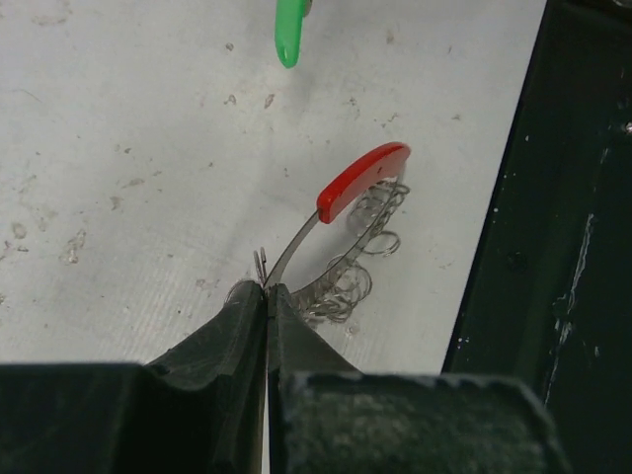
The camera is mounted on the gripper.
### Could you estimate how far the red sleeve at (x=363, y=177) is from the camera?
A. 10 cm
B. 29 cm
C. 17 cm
C. 17 cm

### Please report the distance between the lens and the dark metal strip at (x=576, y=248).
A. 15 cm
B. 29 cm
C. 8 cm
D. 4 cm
B. 29 cm

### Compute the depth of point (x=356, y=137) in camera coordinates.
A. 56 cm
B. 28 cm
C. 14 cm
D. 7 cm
B. 28 cm

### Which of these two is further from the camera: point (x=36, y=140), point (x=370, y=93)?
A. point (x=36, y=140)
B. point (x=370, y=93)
B. point (x=370, y=93)

